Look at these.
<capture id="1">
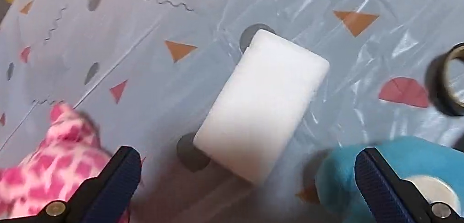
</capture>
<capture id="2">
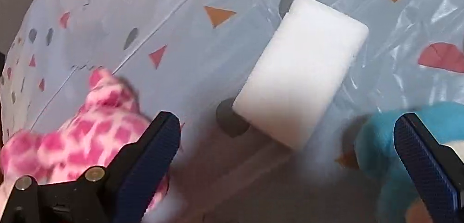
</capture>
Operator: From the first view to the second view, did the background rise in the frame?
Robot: Yes
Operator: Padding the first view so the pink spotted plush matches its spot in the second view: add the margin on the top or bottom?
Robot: Bottom
